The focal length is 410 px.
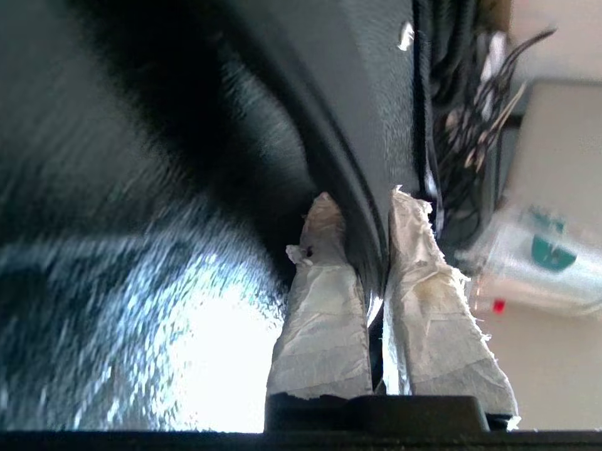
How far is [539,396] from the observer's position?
0.748 m

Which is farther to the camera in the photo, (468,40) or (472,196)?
(472,196)

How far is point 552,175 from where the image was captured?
874 mm

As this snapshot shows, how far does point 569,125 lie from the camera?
88.2cm

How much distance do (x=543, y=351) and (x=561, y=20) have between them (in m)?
0.625

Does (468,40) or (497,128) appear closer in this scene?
(468,40)

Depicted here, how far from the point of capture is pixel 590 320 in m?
0.747

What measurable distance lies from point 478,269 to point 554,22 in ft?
1.516

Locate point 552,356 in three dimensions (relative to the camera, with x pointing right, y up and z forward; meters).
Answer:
(0.495, -0.259, 0.759)

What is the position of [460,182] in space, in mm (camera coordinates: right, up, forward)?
(313, 84, 769)

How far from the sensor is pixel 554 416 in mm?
743

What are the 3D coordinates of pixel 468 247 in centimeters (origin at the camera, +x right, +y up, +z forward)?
(32.5, -4.2, 76.0)

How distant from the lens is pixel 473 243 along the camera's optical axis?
75.6cm

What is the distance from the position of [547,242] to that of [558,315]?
0.652ft

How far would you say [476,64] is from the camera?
55.6 centimetres

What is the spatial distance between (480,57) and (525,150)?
456 millimetres

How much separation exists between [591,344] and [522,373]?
14.5 centimetres

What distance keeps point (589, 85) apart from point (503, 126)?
1.008 ft

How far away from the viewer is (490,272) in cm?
71.2

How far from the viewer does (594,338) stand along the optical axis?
2.424 feet
